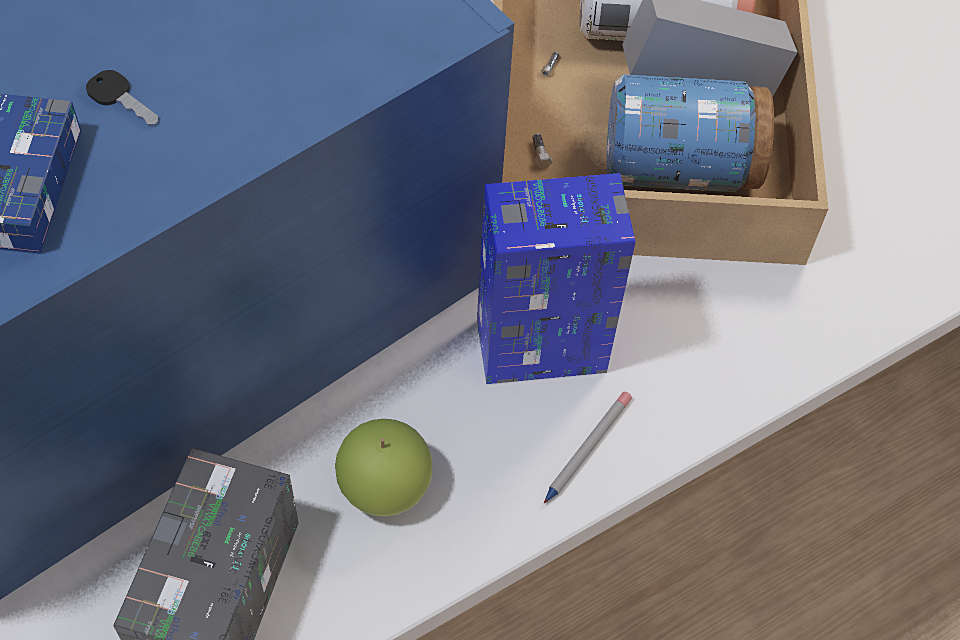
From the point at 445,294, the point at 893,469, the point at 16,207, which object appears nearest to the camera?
the point at 16,207

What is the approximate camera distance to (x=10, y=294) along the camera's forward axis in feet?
2.539

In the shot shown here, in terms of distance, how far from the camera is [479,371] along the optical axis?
3.538 ft

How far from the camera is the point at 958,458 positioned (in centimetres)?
186.5

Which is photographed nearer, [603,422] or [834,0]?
[603,422]

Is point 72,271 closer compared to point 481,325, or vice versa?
point 72,271

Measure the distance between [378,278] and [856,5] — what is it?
0.566 meters

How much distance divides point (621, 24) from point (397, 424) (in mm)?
426

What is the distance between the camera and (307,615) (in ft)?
3.191

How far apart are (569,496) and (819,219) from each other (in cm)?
28.8

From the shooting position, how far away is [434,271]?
105.0 cm

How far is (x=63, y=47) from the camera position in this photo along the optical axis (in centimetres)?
86.9

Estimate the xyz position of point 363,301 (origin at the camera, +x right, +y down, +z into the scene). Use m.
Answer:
(-0.082, -0.013, 1.011)

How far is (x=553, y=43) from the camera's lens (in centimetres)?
125.3

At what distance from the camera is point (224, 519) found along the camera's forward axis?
0.922 metres

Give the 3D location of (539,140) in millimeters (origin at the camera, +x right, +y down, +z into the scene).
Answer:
(49, -148, 1183)
